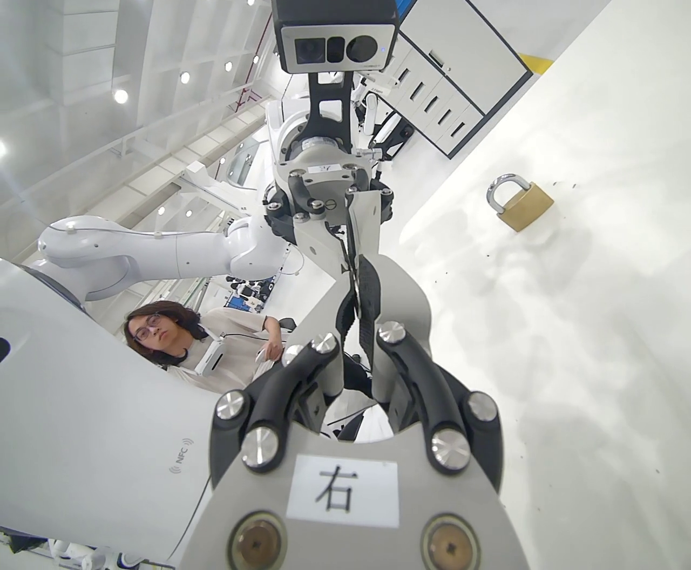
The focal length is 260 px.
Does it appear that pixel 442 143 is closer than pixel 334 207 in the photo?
No

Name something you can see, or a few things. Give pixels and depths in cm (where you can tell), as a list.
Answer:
- steel shackle (493, 189)
- white desk (567, 323): 19.2 cm

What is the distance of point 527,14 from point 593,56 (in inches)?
112.09

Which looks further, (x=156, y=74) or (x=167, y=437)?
(x=156, y=74)

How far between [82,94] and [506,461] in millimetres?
4732

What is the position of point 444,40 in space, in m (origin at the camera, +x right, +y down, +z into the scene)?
(0.617, -1.436, 1.534)

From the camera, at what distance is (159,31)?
3.164 meters

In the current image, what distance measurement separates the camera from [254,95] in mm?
5387

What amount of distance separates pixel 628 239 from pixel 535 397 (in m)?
0.136

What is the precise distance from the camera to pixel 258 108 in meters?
5.659

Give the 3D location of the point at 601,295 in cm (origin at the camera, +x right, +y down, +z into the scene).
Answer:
(18.7, 1.8, 17.9)

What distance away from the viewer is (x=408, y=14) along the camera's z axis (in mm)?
1457

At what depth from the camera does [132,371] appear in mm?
327

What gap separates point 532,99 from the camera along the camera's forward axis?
1.149ft

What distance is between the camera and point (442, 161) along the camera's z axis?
2222 millimetres

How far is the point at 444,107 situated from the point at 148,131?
15.588 ft

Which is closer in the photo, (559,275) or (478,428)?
(478,428)

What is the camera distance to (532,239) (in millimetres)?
255
